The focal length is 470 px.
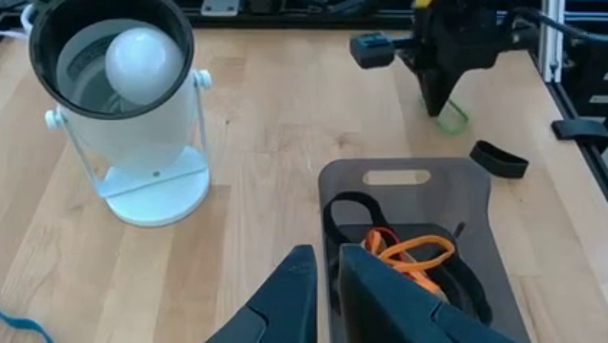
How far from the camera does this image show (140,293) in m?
0.387

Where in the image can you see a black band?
(498,159)

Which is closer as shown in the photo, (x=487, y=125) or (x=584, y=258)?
(x=584, y=258)

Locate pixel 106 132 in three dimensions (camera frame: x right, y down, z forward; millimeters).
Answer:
(-136, -27, 314)

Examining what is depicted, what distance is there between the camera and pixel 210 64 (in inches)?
23.65

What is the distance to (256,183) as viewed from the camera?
0.473 meters

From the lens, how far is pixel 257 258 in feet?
1.360

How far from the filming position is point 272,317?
0.229ft

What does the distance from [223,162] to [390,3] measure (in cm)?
36.9

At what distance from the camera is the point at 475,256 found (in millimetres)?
395

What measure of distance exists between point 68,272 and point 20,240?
63mm

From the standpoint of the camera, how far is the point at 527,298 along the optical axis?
1.308ft

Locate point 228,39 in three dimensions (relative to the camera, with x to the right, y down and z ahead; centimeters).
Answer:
(-10.4, -18.0, 64.0)

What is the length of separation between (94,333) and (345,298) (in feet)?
1.093

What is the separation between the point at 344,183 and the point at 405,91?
231mm

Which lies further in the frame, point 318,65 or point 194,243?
point 318,65

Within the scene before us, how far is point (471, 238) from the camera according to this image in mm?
405

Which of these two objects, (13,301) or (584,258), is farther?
(584,258)
